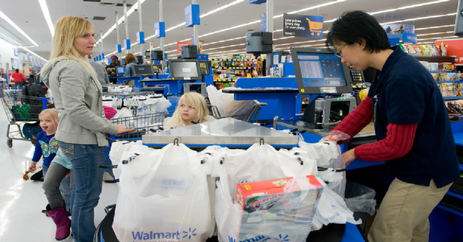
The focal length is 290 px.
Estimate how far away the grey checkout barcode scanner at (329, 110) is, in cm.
201.0
